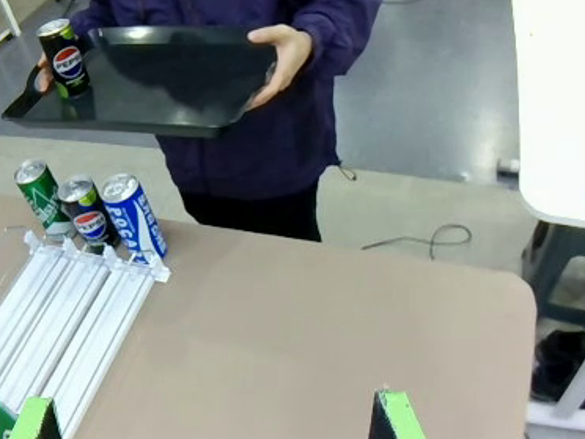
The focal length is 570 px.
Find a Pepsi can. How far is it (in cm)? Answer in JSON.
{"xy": [58, 40], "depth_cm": 68.6}
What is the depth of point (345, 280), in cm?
69.9
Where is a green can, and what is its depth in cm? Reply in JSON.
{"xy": [36, 184], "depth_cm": 76.6}
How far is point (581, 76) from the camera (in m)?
0.90
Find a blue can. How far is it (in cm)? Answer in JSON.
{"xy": [125, 200], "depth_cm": 69.4}
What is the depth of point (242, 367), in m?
0.65
